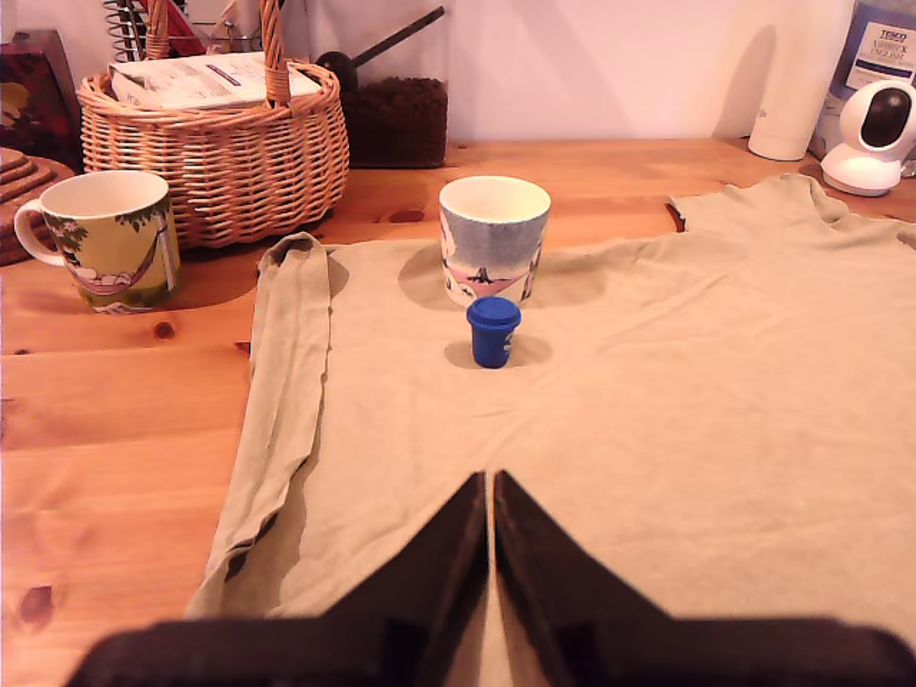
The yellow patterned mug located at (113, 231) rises 79 millimetres from the table.
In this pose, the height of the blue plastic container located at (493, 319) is 44 millimetres.
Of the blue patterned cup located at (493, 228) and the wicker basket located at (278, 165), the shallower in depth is the blue patterned cup.
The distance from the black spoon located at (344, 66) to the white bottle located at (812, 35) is 521 millimetres.
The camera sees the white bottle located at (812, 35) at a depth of 727 millimetres.
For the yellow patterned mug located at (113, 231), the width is 109 millimetres.
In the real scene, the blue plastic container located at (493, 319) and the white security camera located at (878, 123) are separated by 552 millimetres, point to point.
